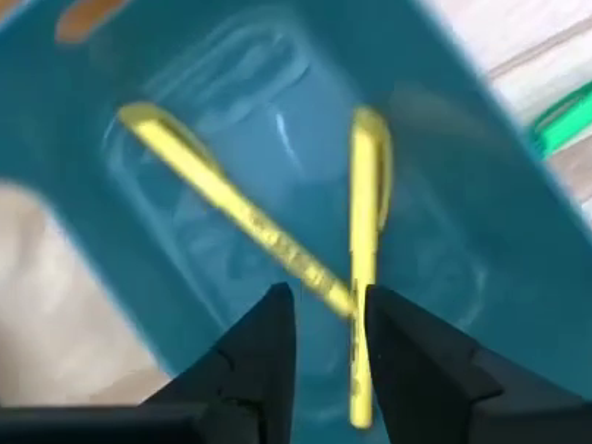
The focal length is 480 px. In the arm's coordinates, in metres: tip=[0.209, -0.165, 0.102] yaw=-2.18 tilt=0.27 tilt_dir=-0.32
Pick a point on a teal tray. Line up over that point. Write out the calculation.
Teal tray: pixel (0, 112)
Where the gripper would land: (322, 239)
Error right in the picture ≈ -0.112 m
Error up in the picture ≈ 0.051 m
Picture right, in the arm's axes = (cos(yaw), sin(yaw)) = (cos(-2.18), sin(-2.18)) = (-0.572, -0.820)
Picture up, in the arm's axes = (-sin(yaw), cos(yaw)) = (0.820, -0.572)
Move = error right × picture right + error up × picture up = -0.112 × (-0.572, -0.820) + 0.051 × (0.820, -0.572) = (0.106, 0.063) m
Target = tip + move = (0.209, -0.165) + (0.106, 0.063) = (0.315, -0.102) m
Distance to move = √(0.106² + 0.063²) = 0.123 m
Lined up already (within 0.02 m)? 0.123 ≥ 0.02, so no
